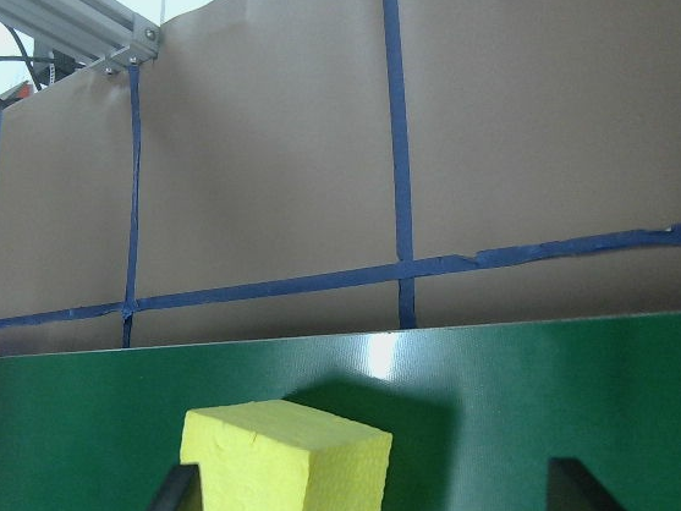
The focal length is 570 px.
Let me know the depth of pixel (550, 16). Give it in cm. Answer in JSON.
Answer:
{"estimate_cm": 30.7}
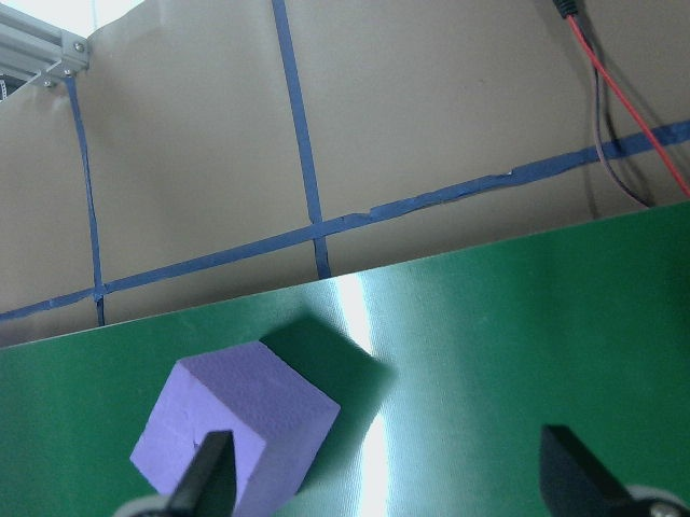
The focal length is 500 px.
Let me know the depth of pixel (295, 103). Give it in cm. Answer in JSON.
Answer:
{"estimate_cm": 35.7}
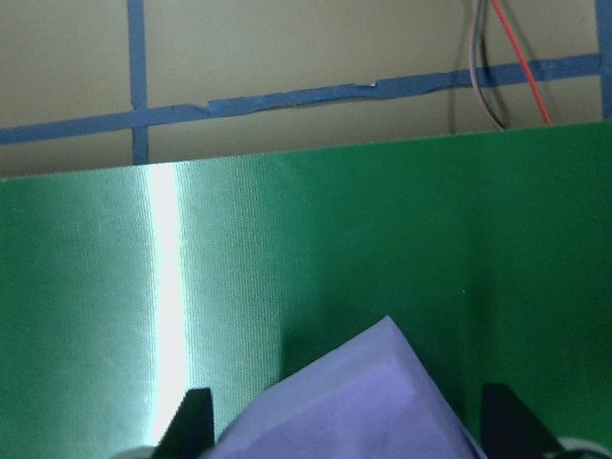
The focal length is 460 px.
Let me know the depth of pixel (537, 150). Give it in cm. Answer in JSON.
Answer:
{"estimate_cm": 15.0}
